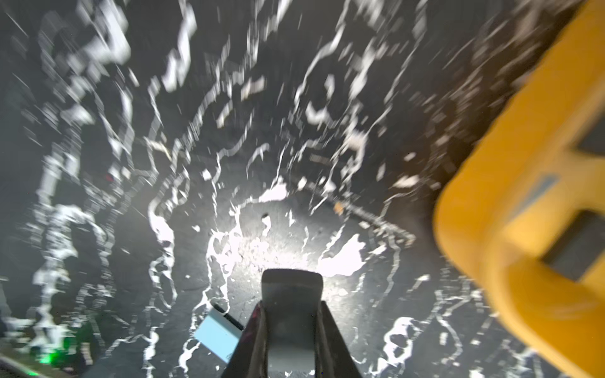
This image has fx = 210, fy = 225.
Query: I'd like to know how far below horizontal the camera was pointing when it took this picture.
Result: 82 deg
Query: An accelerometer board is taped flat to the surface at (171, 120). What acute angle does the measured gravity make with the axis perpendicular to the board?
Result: 0 deg
